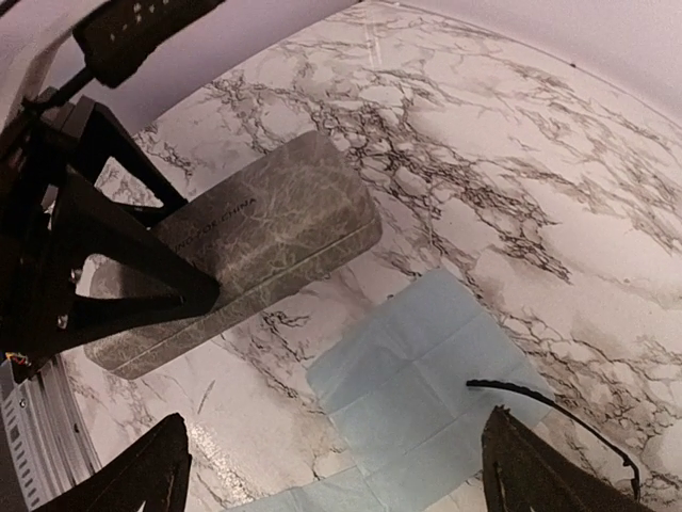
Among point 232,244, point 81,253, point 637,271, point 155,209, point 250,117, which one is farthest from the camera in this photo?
point 250,117

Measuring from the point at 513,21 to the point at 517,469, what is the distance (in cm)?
60.9

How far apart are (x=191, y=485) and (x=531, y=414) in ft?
0.795

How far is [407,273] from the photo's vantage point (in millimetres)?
279

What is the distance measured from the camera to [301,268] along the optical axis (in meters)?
0.166

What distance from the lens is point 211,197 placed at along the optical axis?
0.598ft

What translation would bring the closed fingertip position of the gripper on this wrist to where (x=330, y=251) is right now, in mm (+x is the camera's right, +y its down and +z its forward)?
(-2, -53, 73)

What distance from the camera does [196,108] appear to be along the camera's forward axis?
1.571ft

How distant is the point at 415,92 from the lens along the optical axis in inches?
15.72

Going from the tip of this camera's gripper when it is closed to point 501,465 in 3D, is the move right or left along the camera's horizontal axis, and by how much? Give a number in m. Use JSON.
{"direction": "right", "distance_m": 0.044}

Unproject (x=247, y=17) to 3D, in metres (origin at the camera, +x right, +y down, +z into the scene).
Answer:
(-0.147, -0.408, 0.537)

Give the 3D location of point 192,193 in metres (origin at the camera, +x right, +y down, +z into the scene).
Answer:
(-0.152, -0.065, 0.377)

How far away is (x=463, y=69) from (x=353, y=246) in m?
0.373

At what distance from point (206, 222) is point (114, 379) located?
20.8 centimetres

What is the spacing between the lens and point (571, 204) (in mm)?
281

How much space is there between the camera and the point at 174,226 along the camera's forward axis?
180 millimetres

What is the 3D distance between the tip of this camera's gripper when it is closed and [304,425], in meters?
0.154

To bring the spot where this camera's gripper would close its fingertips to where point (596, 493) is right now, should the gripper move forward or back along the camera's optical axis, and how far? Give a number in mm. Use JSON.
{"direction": "back", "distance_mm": 45}

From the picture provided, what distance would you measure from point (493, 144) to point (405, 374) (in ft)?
0.793

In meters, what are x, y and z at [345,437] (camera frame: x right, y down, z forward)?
(0.009, 0.121, 0.222)

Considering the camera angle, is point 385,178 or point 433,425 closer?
point 433,425

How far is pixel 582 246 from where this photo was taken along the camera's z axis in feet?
0.847

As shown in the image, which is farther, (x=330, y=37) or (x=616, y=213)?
(x=330, y=37)

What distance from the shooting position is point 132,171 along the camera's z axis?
16.7 centimetres

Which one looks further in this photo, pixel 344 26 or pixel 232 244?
pixel 344 26

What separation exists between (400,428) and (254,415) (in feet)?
0.334

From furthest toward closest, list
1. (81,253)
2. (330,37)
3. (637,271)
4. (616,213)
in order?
(330,37) → (616,213) → (637,271) → (81,253)
